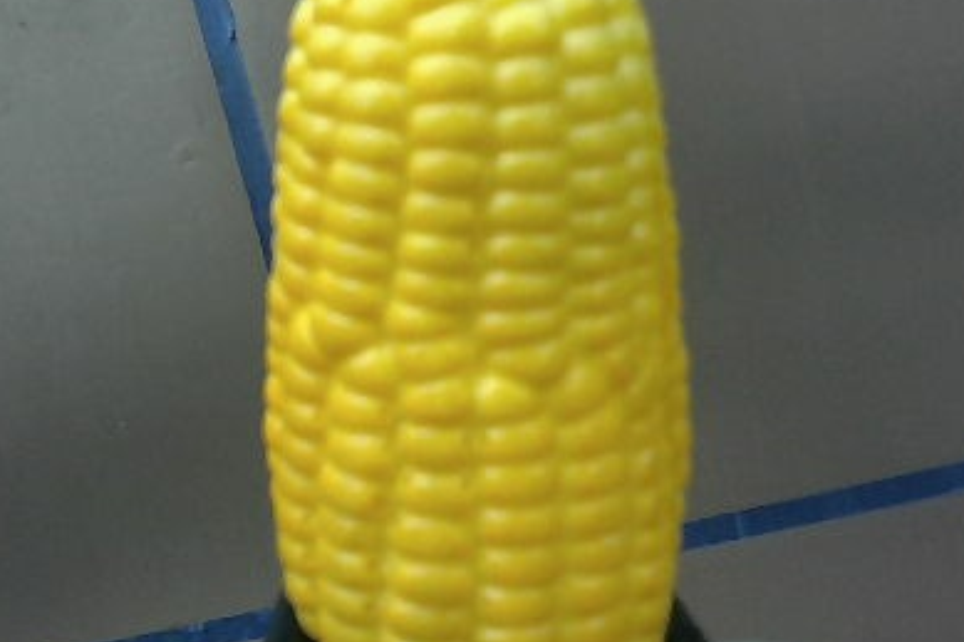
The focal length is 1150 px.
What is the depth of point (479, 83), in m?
0.101
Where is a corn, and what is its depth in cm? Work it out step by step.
Location: (479, 439)
Opposite edges: (276, 198), (670, 198)
Span in the image = 670 - 276 = 394 px
Actual span ≈ 3.8 cm
Distance from the camera = focal length × actual span / span in the image = 1150 × 3.8 / 394 = 11.1 cm
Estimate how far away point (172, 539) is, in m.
0.377
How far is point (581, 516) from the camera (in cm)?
10.9
